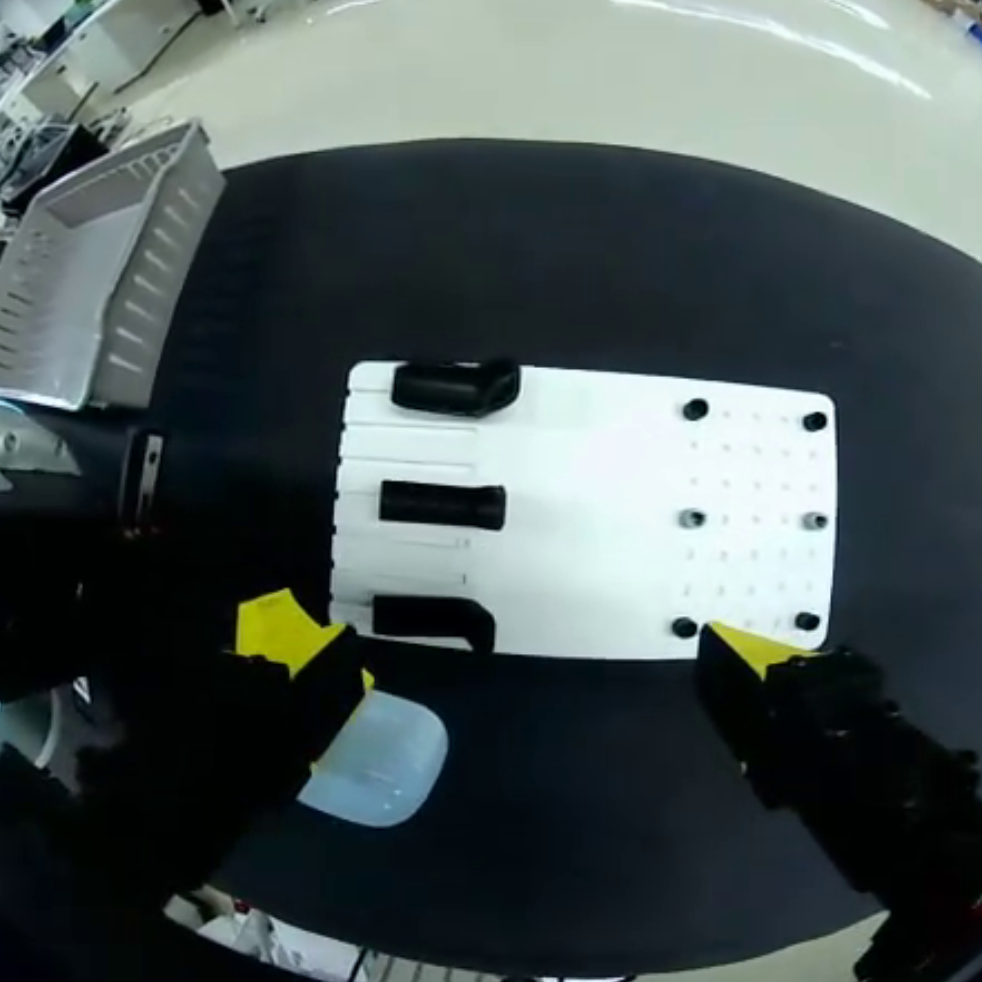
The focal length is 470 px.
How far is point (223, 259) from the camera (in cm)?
27.5
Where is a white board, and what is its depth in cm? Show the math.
Location: (591, 504)
Endpoints: (575, 657), (596, 370)
Size in the image = √((596 - 575)² + (657 - 370)²) = 288 px
Real size ≈ 15.8 cm
Depth = focal length × real size / size in the image = 470 × 15.8 / 288 = 25.8 cm
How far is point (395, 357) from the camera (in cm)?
26.3
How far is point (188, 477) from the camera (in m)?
0.254
